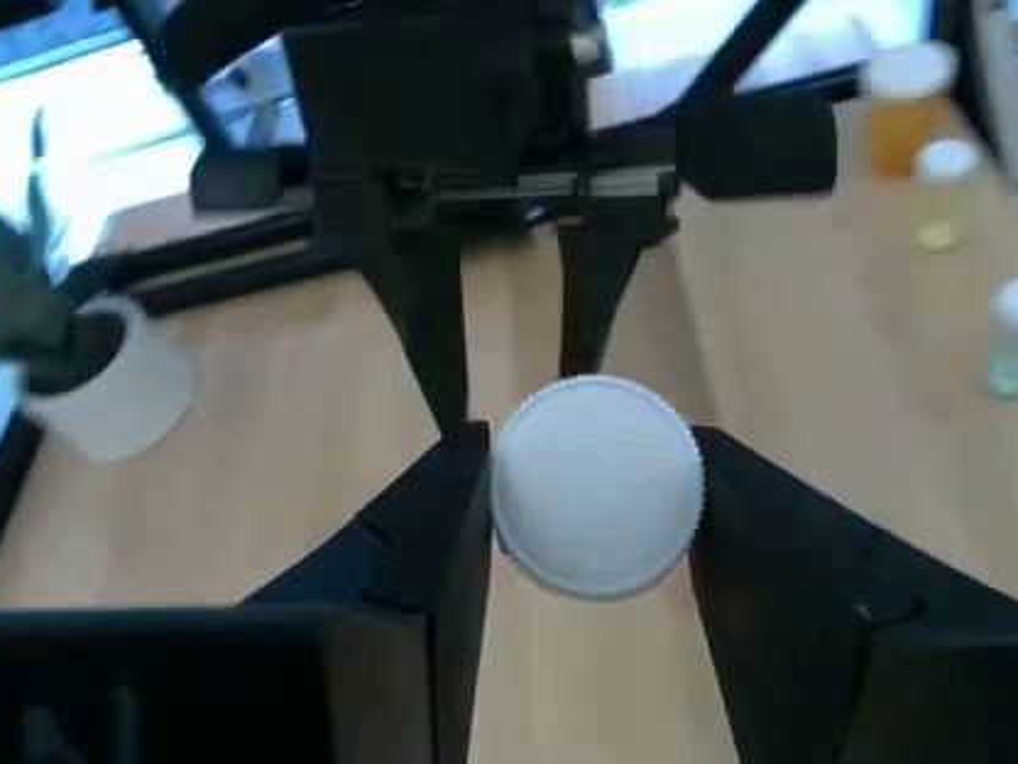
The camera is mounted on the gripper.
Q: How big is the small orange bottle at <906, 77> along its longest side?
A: approximately 3.1 in
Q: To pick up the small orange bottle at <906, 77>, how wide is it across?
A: approximately 1.6 in
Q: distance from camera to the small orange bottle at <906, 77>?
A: approximately 17.8 in
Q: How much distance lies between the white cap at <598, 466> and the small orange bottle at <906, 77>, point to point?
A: approximately 17.4 in
